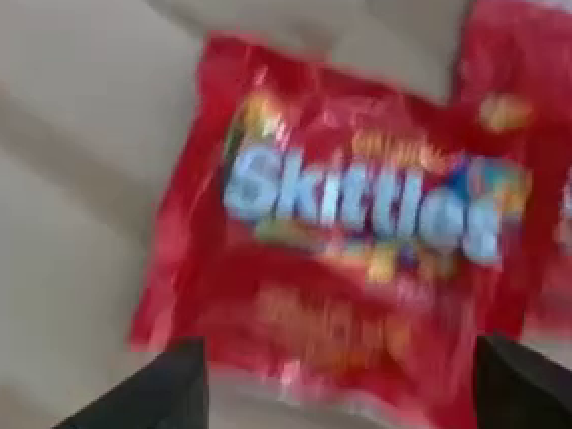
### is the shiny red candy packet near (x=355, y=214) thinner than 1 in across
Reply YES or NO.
NO.

